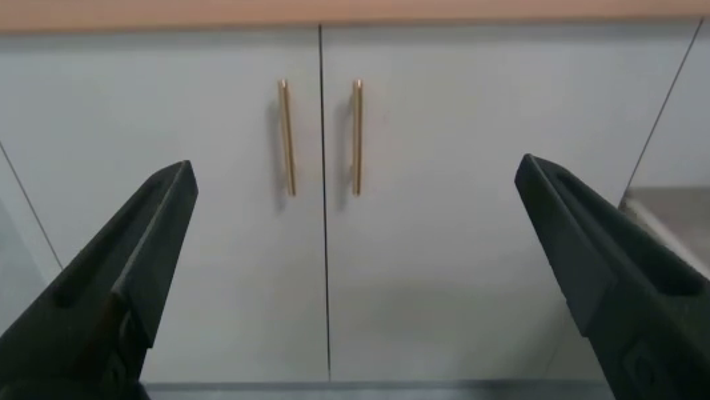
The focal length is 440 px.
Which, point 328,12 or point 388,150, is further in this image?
point 388,150

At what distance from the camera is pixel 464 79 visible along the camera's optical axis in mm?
480

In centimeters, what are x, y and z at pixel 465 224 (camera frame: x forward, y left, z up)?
(61.2, -15.0, -3.4)

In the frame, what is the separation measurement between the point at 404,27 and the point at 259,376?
680 mm

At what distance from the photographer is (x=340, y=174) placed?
0.547 meters

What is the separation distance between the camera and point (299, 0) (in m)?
0.448

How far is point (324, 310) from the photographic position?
71.3 cm

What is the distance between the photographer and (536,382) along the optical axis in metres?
0.949

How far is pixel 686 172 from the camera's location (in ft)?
1.931

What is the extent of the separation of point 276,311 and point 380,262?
0.197 meters

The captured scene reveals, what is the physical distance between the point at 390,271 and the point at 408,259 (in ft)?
0.114

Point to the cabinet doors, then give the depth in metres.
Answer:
[228,240], 0.604 metres

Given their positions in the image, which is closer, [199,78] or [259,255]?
[199,78]

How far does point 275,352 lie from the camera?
2.560 ft

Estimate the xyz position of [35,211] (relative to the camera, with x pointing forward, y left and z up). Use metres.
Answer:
(0.549, 0.426, -0.015)

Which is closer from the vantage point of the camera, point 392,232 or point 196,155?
point 196,155

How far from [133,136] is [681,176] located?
27.19 inches

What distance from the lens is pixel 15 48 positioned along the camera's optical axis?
422 millimetres
